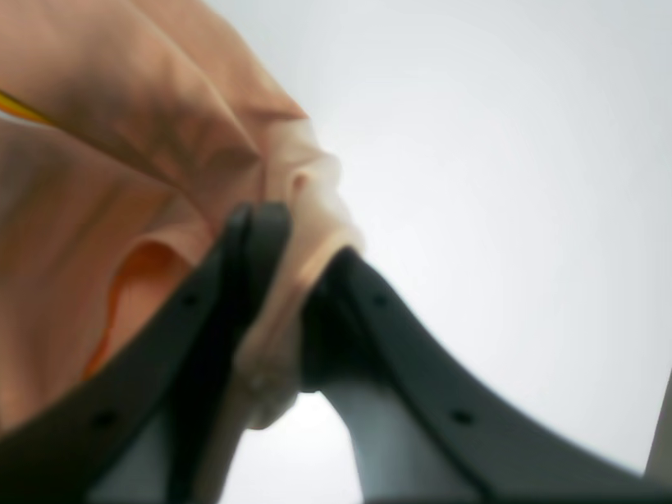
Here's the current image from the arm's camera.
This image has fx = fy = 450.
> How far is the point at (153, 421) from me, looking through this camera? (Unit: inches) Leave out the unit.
2.3
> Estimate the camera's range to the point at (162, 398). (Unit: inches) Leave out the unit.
2.3
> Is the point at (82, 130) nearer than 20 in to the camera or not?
yep
